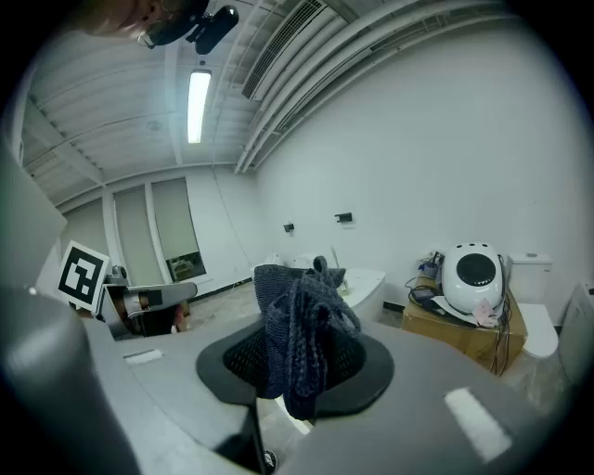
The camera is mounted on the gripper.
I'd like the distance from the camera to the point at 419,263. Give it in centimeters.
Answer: 102 centimeters, roughly.
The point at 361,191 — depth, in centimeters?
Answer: It's about 134 centimeters away.
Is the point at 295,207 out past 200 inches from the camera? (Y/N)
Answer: N
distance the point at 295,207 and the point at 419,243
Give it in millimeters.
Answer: Close to 1770 millimeters.
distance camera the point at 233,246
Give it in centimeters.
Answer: I'd estimate 291 centimeters.
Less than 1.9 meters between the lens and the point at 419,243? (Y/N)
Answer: Y
